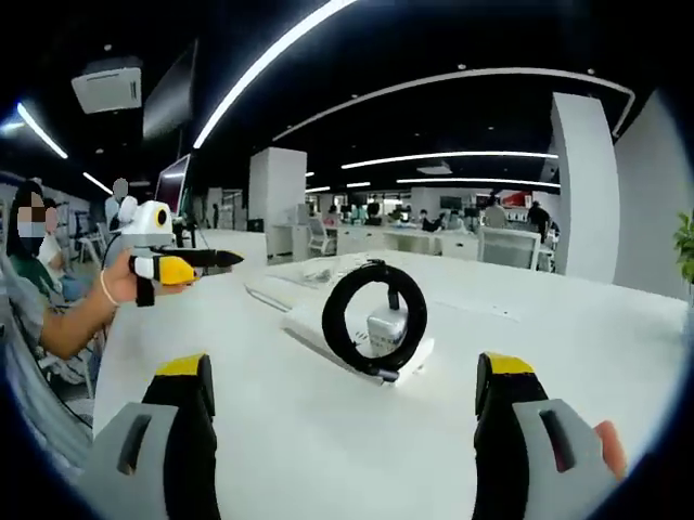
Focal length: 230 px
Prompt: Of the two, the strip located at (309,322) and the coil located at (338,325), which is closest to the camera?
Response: The coil.

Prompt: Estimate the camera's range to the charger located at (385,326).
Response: 20.6 cm.

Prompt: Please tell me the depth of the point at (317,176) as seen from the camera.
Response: 529.7 cm.

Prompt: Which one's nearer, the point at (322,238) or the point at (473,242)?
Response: The point at (473,242).

